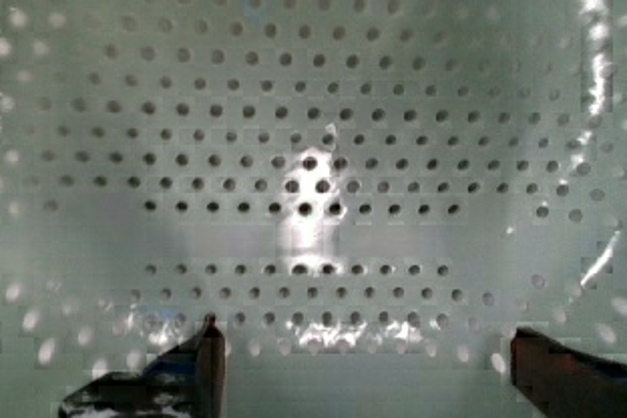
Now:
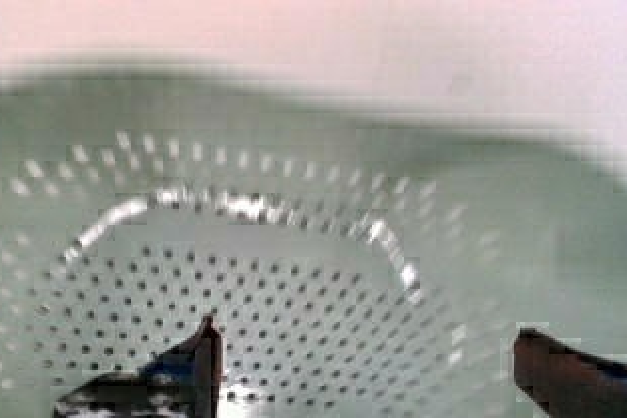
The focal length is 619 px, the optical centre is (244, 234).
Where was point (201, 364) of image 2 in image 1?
on the gripper
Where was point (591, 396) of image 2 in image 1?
on the gripper
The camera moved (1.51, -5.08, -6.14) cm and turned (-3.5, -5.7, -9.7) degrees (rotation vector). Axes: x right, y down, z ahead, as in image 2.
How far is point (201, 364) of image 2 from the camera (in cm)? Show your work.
In image 1: it moves with the camera, so can't triangulate
Estimated depth ≈ 13.4 cm
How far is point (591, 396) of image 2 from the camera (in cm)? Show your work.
In image 1: it moves with the camera, so can't triangulate
Estimated depth ≈ 13.6 cm
